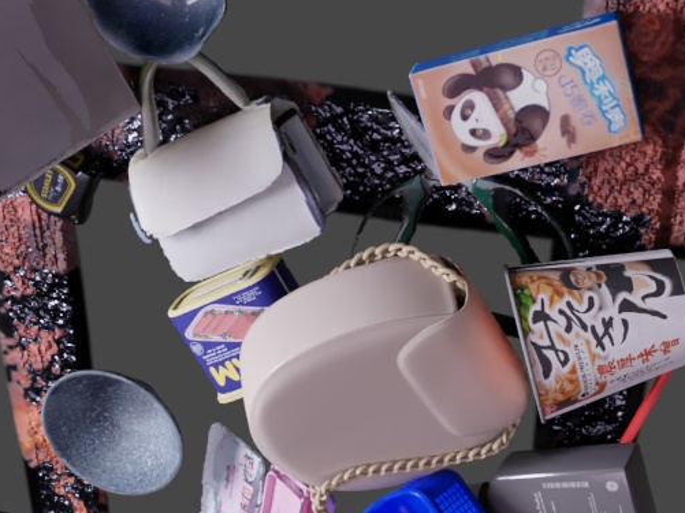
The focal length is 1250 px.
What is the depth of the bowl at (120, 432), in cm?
115.0
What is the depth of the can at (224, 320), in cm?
106.0
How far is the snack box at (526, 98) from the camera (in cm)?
89.6
